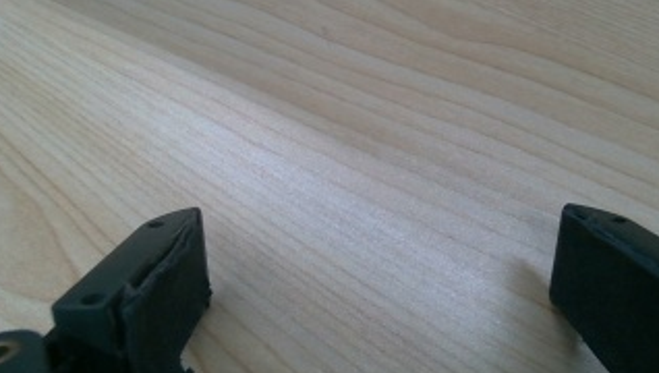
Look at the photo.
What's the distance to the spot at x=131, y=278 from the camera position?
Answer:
~6.4 centimetres
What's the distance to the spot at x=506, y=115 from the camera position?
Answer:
~12.7 centimetres
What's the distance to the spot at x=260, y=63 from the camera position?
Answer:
~13.9 centimetres
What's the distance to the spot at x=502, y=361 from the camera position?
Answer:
~9.5 centimetres
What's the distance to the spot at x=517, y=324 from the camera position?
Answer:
~9.9 centimetres
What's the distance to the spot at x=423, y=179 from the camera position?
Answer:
~11.8 centimetres
